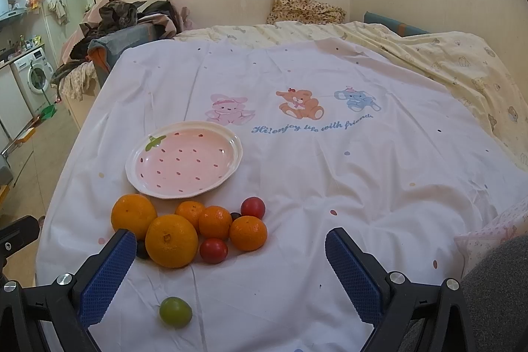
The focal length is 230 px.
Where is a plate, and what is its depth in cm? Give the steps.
Pixel: (237, 148)
Edge pixels: (129, 182), (237, 138)
Size in pixels = sqrt((237 - 129)^2 + (182 - 138)^2) = 117 px
True size ≈ 19.6 cm
Depth = focal length * true size / size in pixels = 230 * 19.6 / 117 = 38.5 cm
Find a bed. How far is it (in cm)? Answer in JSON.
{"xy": [352, 178], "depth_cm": 31.7}
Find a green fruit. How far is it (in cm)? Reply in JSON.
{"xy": [175, 312], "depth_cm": 17.5}
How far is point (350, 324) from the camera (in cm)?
16.4
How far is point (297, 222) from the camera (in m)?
0.275
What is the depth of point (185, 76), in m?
0.651
